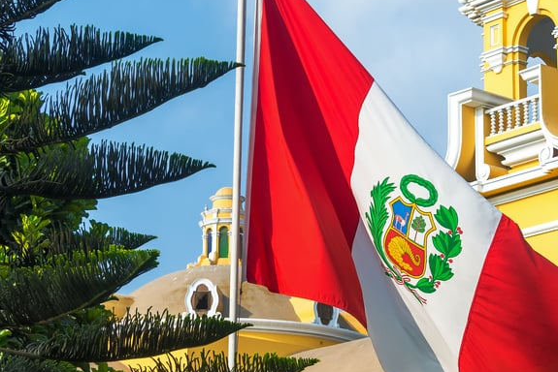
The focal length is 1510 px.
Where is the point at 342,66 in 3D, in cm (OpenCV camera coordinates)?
(43, -82, 1036)

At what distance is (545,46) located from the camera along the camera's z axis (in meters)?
22.4

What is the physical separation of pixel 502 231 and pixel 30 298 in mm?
3019

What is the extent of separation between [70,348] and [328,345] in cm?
2805

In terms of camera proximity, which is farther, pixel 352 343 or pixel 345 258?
pixel 352 343

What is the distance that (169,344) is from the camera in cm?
902

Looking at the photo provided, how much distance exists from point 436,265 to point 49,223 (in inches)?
106

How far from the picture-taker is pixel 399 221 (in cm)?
991

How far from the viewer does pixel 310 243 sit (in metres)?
10.1

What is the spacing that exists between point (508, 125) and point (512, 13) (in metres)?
1.99

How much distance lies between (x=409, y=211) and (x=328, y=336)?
89.1ft

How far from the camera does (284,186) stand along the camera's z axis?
10.3 m

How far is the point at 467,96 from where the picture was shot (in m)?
20.7

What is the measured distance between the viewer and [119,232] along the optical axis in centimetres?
982

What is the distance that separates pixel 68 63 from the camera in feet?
32.6

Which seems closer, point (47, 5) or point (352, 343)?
point (47, 5)

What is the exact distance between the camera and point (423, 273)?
9.87 meters

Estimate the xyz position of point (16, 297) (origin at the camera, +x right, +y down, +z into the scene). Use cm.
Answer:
(-150, 64, 882)

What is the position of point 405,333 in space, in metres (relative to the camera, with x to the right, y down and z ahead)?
(0.82, 0.97, 9.87)

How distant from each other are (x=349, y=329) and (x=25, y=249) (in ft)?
93.9

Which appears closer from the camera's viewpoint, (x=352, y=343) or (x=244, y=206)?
(x=244, y=206)
